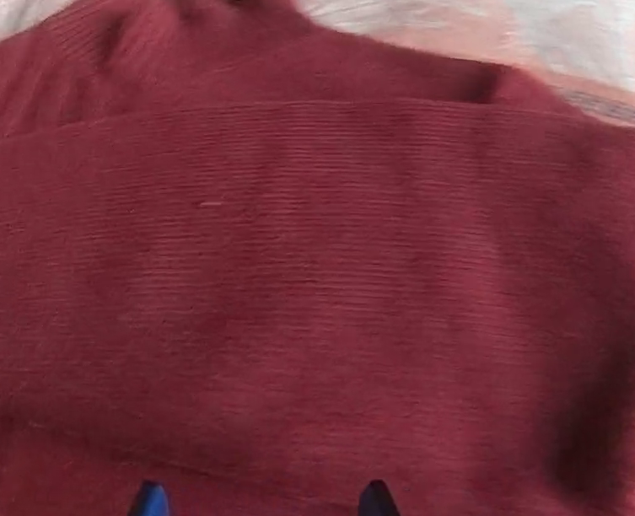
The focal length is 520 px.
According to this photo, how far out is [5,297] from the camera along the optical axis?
170 millimetres

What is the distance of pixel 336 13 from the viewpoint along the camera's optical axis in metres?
0.257

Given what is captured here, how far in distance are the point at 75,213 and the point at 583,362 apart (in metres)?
0.194

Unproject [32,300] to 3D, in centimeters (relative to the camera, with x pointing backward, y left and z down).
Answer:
(-17.0, 10.4, 1.2)

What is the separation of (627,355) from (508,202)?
0.071 meters

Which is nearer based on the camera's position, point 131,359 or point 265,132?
point 131,359

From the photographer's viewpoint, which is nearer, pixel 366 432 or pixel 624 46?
pixel 366 432

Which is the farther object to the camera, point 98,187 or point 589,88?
point 589,88

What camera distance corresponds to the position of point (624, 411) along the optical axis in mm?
150

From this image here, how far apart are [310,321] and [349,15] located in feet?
0.581

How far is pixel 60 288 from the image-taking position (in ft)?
0.566

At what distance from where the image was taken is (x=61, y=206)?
0.617 ft

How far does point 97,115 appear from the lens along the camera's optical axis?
208mm

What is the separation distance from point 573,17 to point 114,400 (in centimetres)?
32.1

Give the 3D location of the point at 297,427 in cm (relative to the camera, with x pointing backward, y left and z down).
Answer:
(-15.2, 0.6, 5.1)

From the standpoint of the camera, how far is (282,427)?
152mm

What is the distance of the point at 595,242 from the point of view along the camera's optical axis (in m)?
0.180

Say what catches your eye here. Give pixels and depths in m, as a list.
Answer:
- dark red knitted sweater [245, 288]: 0.172 m
